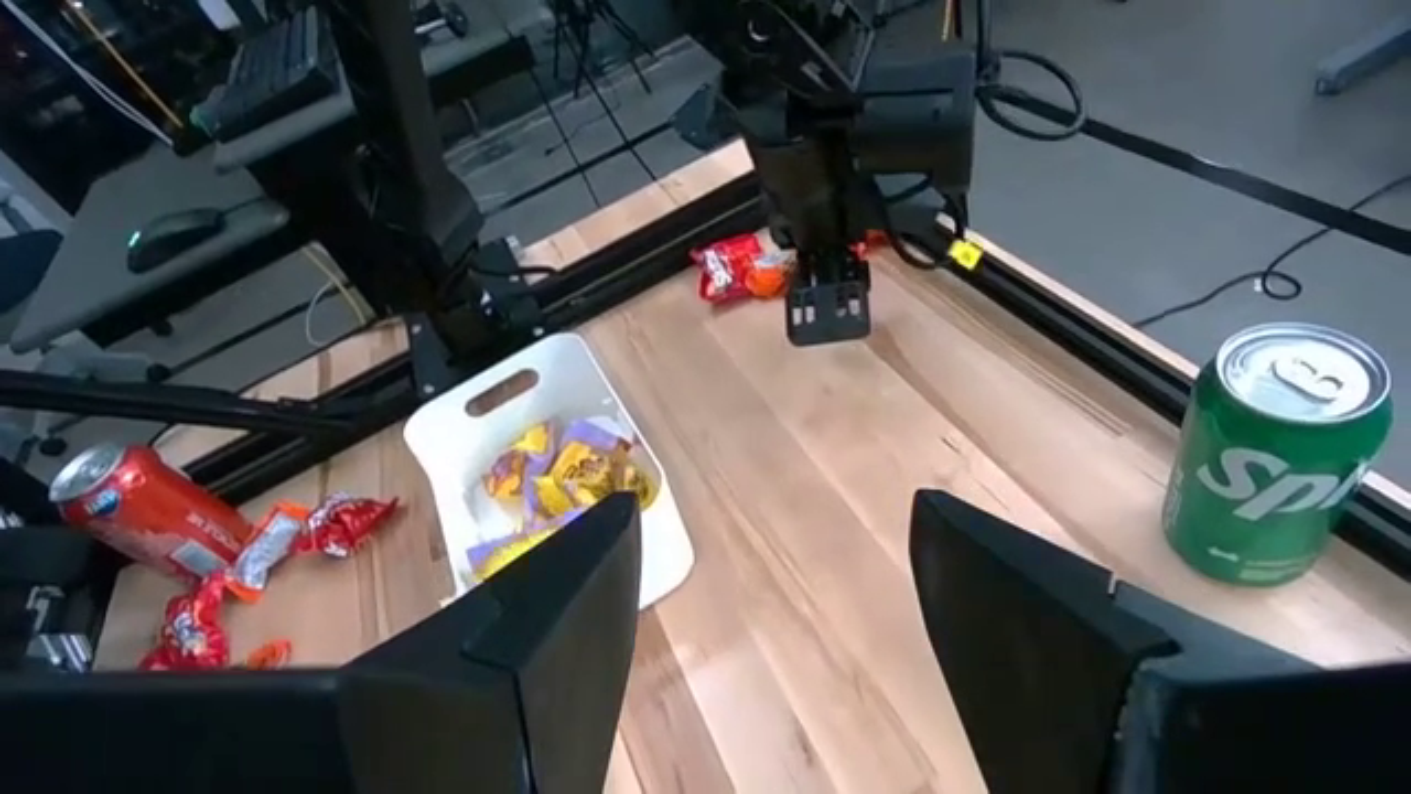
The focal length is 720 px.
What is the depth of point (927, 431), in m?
0.47
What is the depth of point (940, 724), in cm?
34.5
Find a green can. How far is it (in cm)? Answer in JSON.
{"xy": [1286, 426], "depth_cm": 27.0}
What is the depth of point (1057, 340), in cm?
48.4
